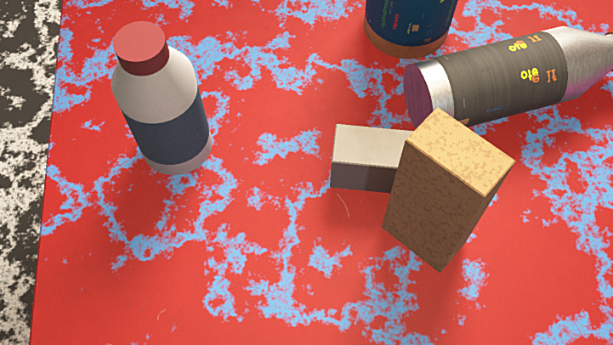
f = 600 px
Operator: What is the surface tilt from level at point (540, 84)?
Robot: 53°
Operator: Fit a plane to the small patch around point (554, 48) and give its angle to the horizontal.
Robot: 5°
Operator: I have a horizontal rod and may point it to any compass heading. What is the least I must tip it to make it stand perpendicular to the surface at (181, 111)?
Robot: 1°
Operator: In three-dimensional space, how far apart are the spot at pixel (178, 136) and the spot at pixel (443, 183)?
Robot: 17.7 cm
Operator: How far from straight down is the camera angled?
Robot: 29°
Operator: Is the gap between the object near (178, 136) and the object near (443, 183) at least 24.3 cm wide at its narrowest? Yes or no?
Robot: no
